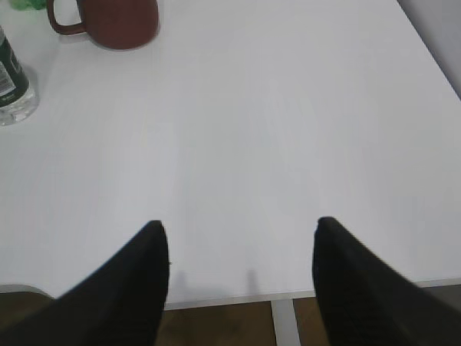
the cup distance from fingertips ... 34.7 centimeters
